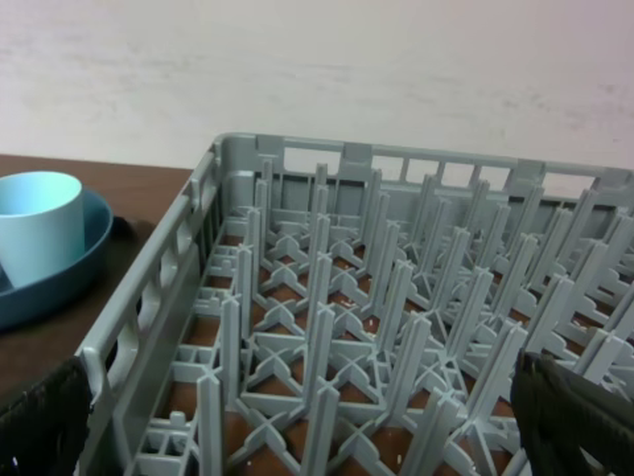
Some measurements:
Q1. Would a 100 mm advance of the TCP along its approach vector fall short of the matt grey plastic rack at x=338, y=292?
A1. yes

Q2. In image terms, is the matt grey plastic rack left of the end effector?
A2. no

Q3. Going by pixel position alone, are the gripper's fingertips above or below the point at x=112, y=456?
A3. above

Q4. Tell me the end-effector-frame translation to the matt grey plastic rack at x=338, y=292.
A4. right by 40 mm, down by 132 mm and forward by 254 mm

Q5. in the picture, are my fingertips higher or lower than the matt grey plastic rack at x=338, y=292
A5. lower

